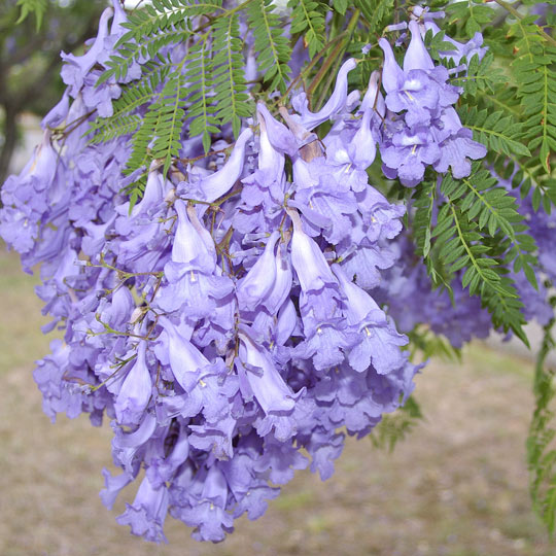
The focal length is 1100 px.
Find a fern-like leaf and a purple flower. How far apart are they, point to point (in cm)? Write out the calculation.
Fern-like leaf: at (230, 73), depth ≈ 53.3 cm
Purple flower: at (87, 60), depth ≈ 56.6 cm
Offset in the image plane ≈ 7.6 cm
Depth offset = 56.6 − 53.3 = 3.3 cm
Total distance = √(offset in the image plane² + depth offset²) = √(7.6² + 3.3²) = 8.3 cm
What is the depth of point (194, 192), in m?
0.502
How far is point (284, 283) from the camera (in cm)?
49.2
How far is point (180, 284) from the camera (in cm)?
47.9
